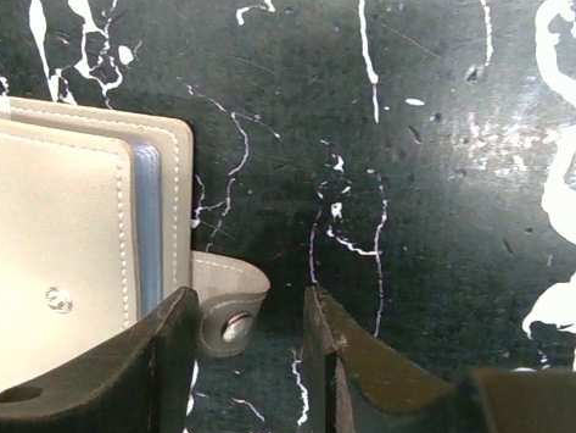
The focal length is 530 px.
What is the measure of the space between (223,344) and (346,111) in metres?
0.08

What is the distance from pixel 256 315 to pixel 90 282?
0.05 meters

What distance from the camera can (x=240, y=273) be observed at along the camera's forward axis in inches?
6.40

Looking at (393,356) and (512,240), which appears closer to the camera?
(393,356)

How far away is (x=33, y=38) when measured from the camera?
150mm

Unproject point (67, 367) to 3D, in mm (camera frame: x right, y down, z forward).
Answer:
(-37, 25, 86)

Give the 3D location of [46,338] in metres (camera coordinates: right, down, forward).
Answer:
(-0.076, 0.039, 0.163)

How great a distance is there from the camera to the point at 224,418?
191 mm

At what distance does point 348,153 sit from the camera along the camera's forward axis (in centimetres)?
14.6

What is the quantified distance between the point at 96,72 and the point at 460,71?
99mm

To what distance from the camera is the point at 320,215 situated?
15.4cm

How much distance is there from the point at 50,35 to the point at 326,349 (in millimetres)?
117

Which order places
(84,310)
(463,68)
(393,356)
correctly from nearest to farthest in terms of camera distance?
(393,356) → (463,68) → (84,310)

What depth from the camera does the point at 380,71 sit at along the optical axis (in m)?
0.14

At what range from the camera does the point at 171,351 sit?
11.3 centimetres

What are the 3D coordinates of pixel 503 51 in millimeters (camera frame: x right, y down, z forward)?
(52, -40, 130)

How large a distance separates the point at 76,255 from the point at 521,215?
0.405 ft

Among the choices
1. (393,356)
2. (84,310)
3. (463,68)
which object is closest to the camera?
(393,356)

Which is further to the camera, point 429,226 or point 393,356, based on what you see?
point 429,226

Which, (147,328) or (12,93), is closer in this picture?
(147,328)

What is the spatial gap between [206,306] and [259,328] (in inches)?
0.88

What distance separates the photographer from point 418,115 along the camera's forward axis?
0.455ft

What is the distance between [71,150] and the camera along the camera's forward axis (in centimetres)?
13.5
